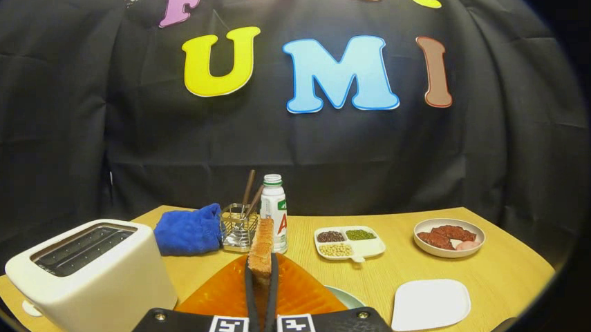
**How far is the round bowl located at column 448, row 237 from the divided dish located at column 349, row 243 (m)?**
~0.279 metres

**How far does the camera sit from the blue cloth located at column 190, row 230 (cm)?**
44.9 centimetres, roughly.

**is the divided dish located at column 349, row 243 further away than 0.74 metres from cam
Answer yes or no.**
No.

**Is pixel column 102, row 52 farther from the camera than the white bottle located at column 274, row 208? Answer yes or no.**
Yes.

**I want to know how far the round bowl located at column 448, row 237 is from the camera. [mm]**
Its depth is about 461 millimetres.

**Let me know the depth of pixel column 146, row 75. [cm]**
That's 70.8 centimetres.

